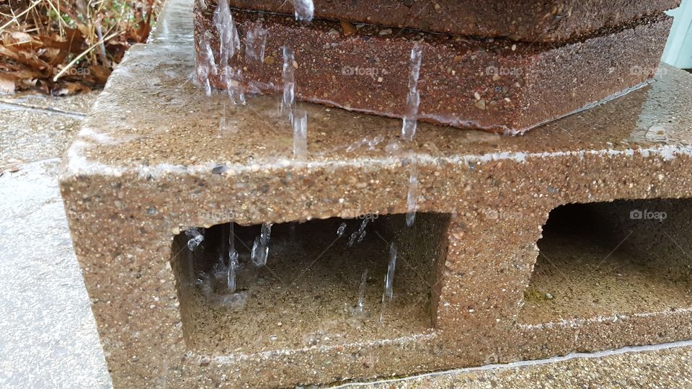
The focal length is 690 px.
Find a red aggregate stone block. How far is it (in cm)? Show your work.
Pixel: (443, 68)
Opposite edges: (198, 57), (649, 75)
Size in the image = √((649 - 198)² + (75 - 57)²) = 451 px
Actual size ≈ 23.5 cm
Distance = focal length × actual size / size in the image = 690 × 23.5 / 451 = 36.0 cm
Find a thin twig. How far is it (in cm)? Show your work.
Pixel: (83, 55)
Opposite edges: (52, 78), (121, 32)
Size in the image = √((121 - 52)² + (78 - 32)²) = 83 px
Actual size ≈ 8.8 cm
Distance = focal length × actual size / size in the image = 690 × 8.8 / 83 = 73.2 cm
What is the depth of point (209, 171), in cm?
31.5
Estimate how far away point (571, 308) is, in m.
0.412
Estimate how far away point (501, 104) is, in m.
0.346
